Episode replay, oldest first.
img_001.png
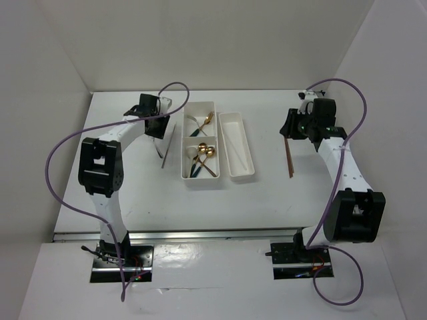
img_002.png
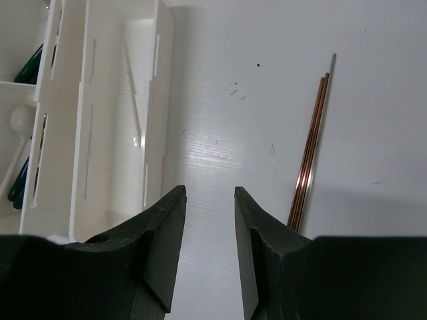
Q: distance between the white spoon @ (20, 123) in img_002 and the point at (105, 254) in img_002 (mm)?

Roughly 429 millimetres.

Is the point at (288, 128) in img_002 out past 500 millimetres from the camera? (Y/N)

N.

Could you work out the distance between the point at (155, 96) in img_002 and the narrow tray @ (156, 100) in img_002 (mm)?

Roughly 7 millimetres.

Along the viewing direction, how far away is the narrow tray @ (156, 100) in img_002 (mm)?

Roughly 321 millimetres.

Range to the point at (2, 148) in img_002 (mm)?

Roughly 385 millimetres.

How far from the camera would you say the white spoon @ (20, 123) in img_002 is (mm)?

Roughly 377 millimetres.

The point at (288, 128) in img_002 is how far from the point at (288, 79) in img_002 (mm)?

Roughly 59 millimetres.

